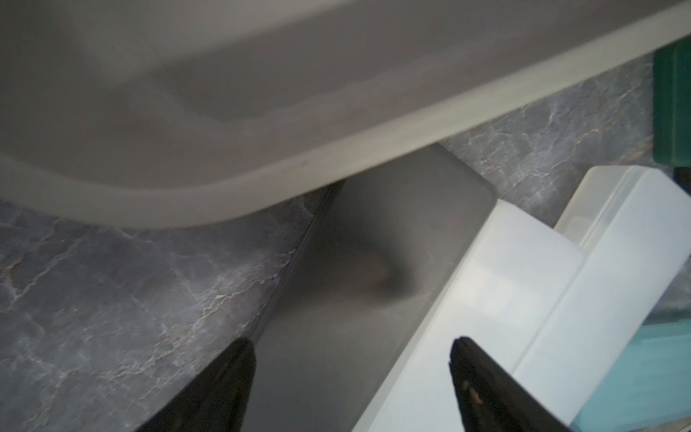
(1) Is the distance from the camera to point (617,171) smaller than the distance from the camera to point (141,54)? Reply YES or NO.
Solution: NO
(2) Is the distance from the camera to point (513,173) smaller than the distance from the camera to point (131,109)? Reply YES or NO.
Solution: NO
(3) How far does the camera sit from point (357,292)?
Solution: 13.5 cm
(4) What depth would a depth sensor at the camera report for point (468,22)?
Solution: 11.6 cm
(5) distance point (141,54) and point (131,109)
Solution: 2.1 cm
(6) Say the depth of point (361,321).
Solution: 14.0 cm
